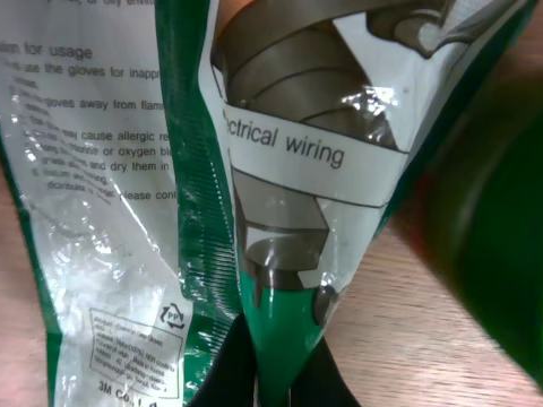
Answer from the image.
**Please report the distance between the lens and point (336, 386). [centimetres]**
~6.2 centimetres

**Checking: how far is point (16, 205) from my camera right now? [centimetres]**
~13.6 centimetres

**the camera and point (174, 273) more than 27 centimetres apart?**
No

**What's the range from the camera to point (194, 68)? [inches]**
~4.3 inches

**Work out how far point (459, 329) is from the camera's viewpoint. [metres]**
~0.150 metres

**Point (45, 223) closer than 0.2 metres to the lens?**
Yes

